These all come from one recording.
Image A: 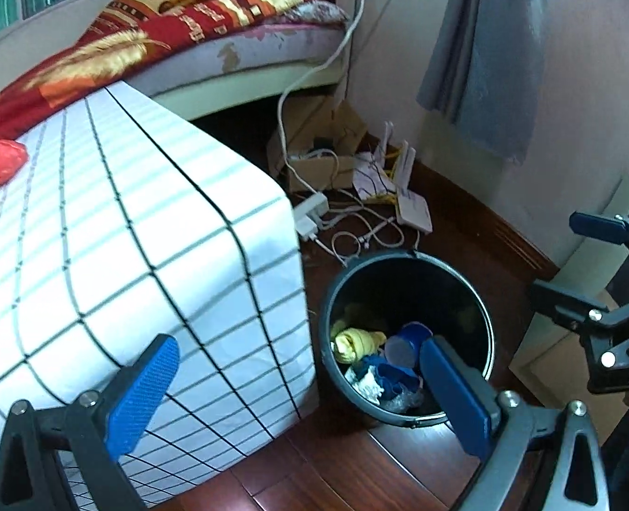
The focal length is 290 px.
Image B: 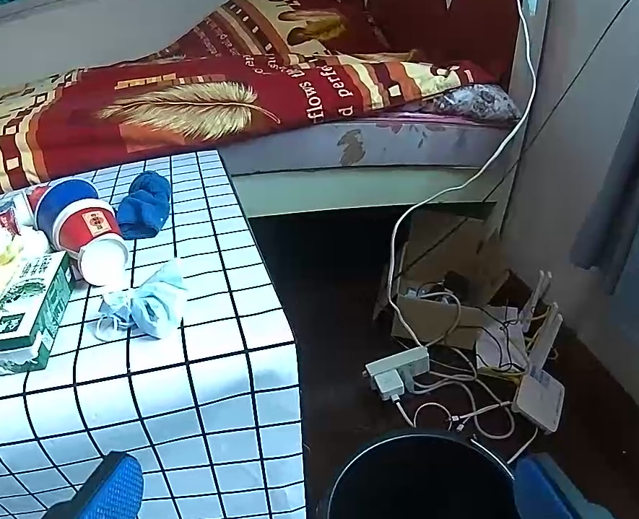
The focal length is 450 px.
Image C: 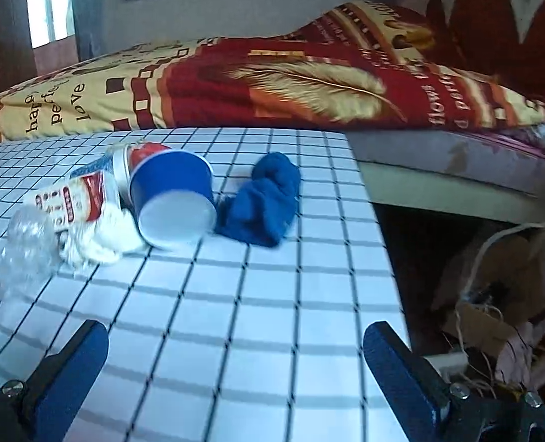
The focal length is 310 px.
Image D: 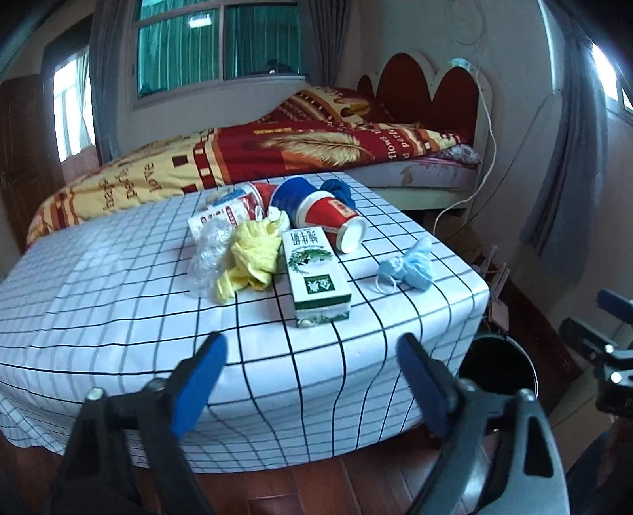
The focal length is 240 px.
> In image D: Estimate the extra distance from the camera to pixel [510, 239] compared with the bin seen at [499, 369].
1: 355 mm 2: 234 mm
1: 355 mm
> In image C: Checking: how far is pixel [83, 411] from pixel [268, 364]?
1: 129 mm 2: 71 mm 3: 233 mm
1: 129 mm
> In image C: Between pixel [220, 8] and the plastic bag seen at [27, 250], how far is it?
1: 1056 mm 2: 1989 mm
2: 1989 mm
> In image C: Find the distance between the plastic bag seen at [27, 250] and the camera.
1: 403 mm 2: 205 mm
2: 205 mm
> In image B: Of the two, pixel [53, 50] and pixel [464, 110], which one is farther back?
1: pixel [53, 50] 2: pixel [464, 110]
1: pixel [53, 50]
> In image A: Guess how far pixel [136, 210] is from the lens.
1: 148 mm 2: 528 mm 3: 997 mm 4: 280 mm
1: 148 mm
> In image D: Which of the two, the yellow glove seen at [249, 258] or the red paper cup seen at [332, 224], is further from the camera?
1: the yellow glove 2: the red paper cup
2: the red paper cup
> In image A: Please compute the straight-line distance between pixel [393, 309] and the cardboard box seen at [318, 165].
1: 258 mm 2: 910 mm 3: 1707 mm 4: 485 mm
4: 485 mm
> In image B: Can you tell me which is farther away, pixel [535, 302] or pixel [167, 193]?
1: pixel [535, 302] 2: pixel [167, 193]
1: pixel [535, 302]
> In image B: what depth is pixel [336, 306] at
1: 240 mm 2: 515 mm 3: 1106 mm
3: 1106 mm
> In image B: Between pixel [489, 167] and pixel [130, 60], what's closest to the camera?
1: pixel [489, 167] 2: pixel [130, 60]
1: pixel [489, 167]
